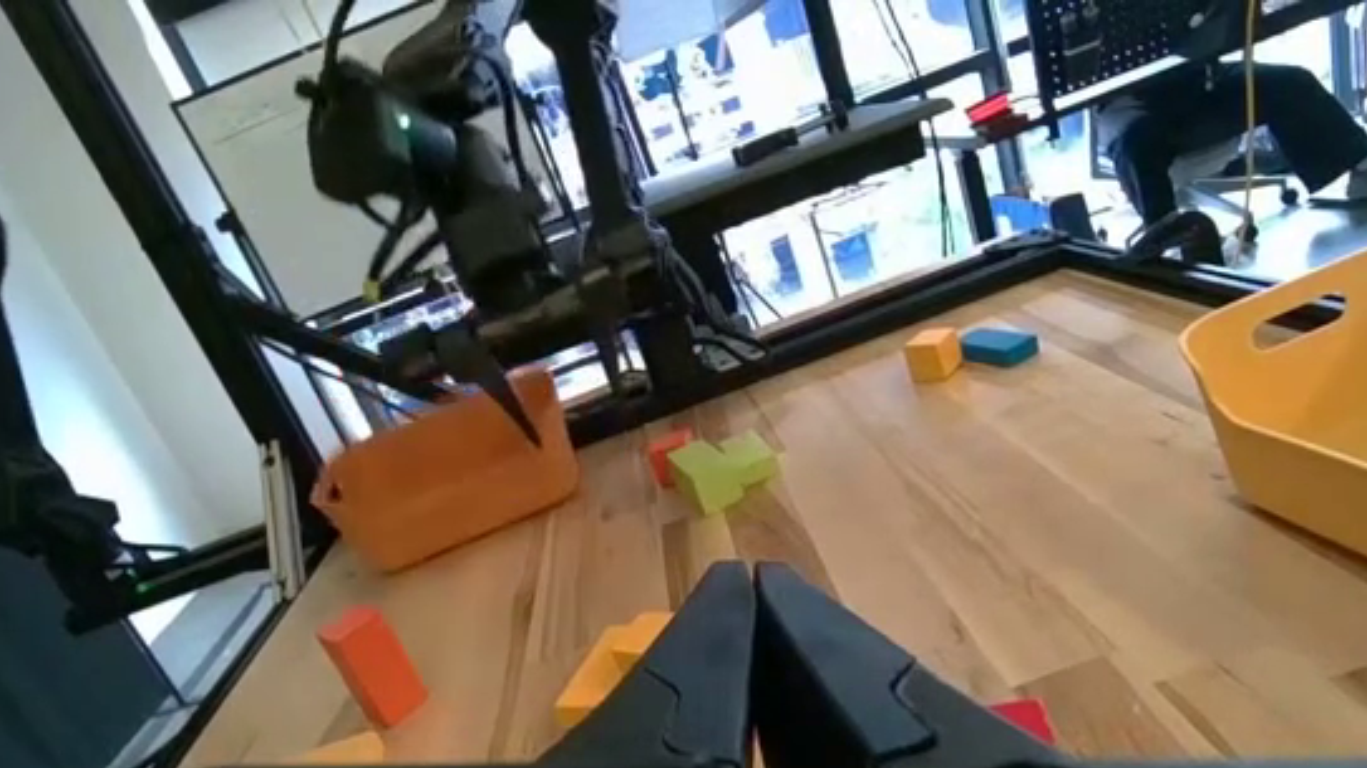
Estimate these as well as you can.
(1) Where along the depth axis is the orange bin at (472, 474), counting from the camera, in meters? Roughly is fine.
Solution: 0.69 m
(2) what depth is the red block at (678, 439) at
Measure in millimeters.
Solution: 635 mm
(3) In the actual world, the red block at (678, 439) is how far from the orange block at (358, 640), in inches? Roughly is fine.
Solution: 11 in
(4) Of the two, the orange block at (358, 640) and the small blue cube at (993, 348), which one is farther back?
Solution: the small blue cube
